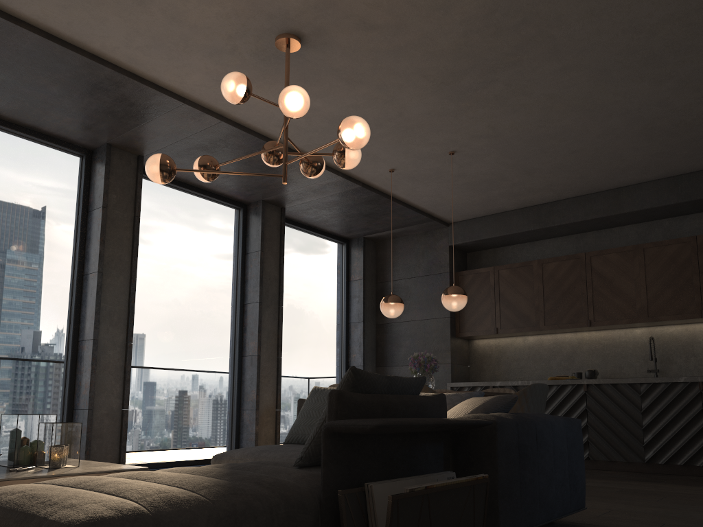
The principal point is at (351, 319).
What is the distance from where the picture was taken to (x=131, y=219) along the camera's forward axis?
18.7 feet

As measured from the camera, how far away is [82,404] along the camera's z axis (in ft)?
17.2

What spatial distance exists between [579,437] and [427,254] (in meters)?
5.05

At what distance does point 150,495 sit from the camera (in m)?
1.76

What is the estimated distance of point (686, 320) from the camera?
20.7 feet

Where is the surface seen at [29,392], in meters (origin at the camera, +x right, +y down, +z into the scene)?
(-2.71, 0.62, 5.10)

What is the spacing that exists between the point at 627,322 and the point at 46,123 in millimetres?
6021

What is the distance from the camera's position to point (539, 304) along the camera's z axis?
23.7 ft

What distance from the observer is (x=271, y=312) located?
23.0 ft

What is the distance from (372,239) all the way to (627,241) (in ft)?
10.9

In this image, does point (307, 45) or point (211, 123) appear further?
point (211, 123)

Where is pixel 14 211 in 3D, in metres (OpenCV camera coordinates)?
(-2.85, -0.91, 5.13)

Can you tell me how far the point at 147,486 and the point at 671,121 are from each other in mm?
5177

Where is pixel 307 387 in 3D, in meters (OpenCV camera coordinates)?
(-0.57, 0.87, 7.75)

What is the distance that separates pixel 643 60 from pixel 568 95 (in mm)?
606

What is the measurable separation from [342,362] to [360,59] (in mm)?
4747

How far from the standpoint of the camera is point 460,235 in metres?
7.88

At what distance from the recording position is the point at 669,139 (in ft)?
18.0

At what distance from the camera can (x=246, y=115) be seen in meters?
5.10

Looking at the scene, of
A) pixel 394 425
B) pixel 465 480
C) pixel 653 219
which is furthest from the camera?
pixel 653 219

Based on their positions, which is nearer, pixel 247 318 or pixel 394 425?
pixel 394 425

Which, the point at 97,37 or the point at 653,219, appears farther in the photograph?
the point at 653,219

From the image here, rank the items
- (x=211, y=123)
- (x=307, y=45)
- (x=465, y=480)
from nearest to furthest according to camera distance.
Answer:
1. (x=465, y=480)
2. (x=307, y=45)
3. (x=211, y=123)
